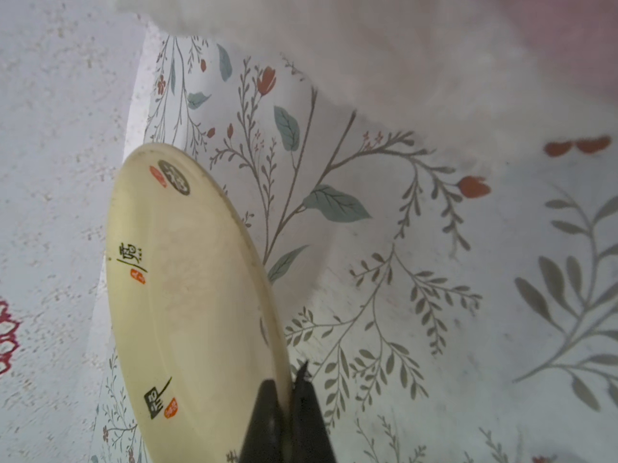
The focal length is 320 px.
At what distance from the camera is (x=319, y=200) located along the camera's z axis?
0.554 feet

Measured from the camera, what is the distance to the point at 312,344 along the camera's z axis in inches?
6.82

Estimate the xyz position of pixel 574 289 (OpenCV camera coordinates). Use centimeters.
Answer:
(8.2, 1.7, 10.7)

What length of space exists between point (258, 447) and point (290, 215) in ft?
0.405

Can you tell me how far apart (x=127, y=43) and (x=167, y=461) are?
0.346m

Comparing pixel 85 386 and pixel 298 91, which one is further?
pixel 85 386

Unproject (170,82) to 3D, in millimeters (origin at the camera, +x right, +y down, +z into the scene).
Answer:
(-125, -125, 275)

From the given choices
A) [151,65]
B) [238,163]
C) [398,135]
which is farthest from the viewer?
[151,65]

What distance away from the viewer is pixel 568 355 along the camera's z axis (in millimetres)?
108

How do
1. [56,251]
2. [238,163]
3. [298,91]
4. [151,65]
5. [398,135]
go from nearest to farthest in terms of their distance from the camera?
[398,135], [298,91], [238,163], [151,65], [56,251]

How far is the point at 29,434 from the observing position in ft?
1.281

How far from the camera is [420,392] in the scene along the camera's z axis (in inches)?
5.41

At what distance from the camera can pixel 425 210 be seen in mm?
135

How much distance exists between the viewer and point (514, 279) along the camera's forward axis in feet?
0.382

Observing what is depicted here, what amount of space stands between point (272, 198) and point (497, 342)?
12.7 centimetres

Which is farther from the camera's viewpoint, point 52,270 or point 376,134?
point 52,270

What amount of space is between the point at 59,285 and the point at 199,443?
307 millimetres

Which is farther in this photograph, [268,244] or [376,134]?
[268,244]

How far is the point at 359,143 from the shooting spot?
15.4 cm

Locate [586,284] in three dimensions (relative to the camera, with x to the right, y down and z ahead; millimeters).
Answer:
(84, 15, 105)

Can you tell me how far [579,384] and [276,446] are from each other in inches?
3.79

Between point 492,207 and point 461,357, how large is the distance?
5.3cm

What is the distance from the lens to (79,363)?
40.7cm
